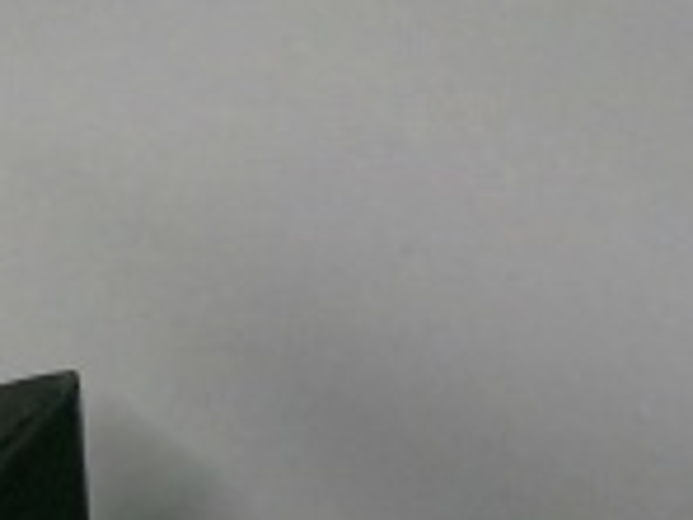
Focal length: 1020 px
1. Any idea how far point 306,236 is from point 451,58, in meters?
0.034
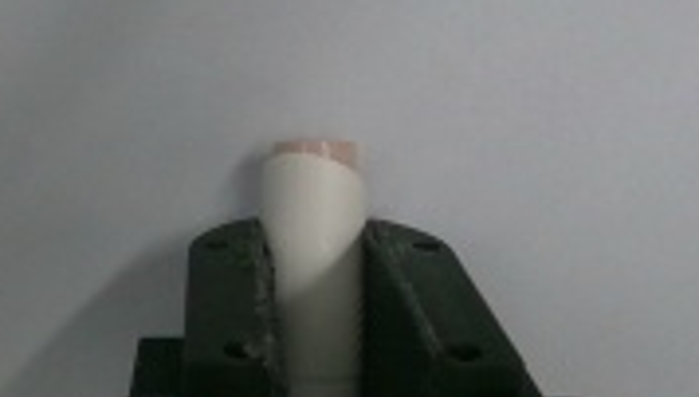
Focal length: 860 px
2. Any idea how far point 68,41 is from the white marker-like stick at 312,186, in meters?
0.043
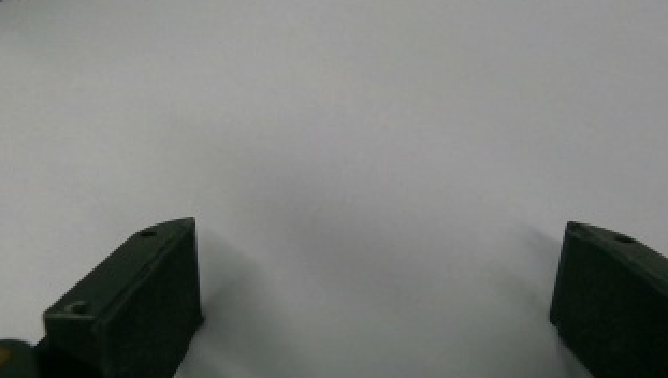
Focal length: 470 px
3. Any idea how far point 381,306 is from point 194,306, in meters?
0.041
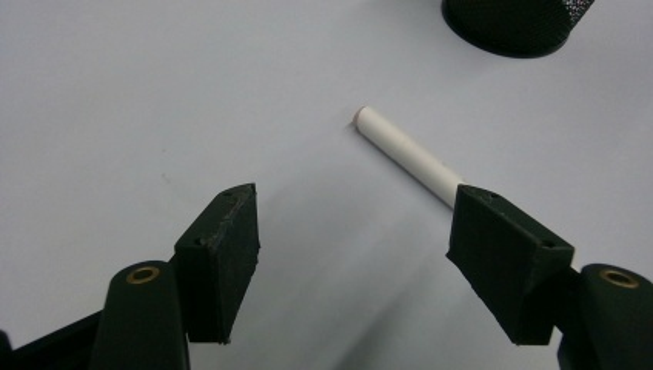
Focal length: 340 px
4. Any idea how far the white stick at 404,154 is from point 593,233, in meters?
0.091
